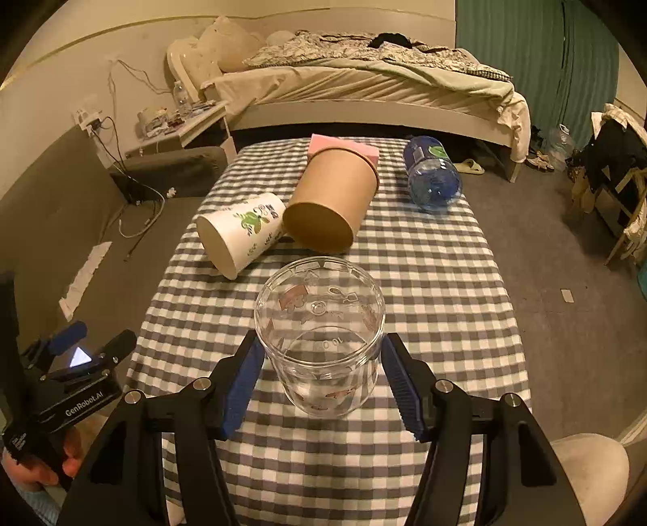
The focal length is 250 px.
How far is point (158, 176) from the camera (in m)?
0.704
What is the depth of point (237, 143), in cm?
153.0
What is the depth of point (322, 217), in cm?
21.9
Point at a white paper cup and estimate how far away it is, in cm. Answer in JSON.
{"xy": [234, 234], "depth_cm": 20.9}
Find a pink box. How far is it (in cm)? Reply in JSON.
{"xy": [318, 141], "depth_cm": 30.7}
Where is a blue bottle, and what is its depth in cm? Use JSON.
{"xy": [434, 179], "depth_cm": 27.0}
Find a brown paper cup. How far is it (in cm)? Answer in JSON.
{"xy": [324, 212], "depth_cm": 21.3}
